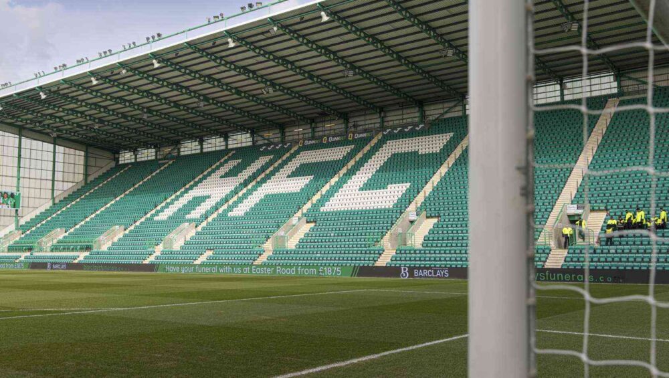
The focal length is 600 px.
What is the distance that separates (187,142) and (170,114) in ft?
26.7

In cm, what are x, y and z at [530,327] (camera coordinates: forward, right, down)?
(213, 70, 49)

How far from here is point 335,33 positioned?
28.6 metres

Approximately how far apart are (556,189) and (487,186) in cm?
2714

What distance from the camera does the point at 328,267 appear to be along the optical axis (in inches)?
1115

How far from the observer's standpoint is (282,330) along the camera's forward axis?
343 inches

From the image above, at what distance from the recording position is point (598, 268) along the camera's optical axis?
2186 cm

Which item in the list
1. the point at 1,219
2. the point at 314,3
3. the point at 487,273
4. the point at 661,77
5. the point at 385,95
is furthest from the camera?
the point at 1,219

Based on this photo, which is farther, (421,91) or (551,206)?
(421,91)

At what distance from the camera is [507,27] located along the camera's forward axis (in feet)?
7.03

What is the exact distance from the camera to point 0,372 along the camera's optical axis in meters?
5.67

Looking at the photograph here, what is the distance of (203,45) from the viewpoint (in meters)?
30.4

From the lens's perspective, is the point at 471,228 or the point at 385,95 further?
the point at 385,95

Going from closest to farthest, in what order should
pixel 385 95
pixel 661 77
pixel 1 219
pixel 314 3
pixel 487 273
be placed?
pixel 487 273 → pixel 314 3 → pixel 661 77 → pixel 385 95 → pixel 1 219

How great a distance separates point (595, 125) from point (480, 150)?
104ft

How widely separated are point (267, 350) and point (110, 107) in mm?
38619

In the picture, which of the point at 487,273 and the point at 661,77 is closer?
the point at 487,273

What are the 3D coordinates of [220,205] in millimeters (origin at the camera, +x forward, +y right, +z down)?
(40781, -7799, 1143)

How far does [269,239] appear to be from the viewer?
3388 centimetres

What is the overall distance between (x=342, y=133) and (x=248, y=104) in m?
6.81

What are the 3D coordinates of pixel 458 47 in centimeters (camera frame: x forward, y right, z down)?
(2948, 613, -698)

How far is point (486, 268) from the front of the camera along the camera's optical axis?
83.9 inches

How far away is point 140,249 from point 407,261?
756 inches
